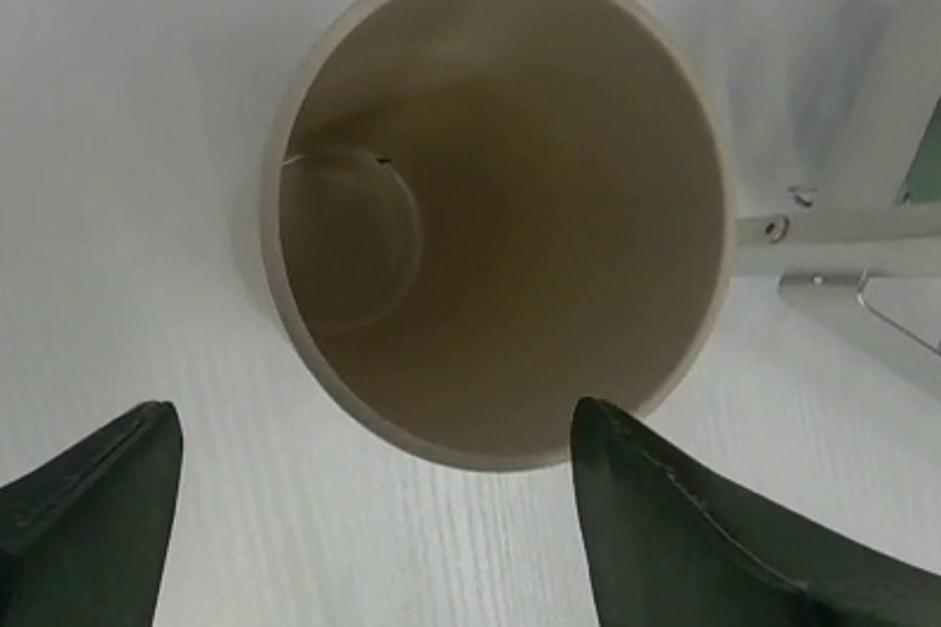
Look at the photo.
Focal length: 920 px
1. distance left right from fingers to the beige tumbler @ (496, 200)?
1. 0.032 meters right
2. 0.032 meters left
1. 0.032 meters right
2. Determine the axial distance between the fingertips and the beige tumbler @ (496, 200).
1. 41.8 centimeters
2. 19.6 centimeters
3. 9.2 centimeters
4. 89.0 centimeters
3. 9.2 centimeters
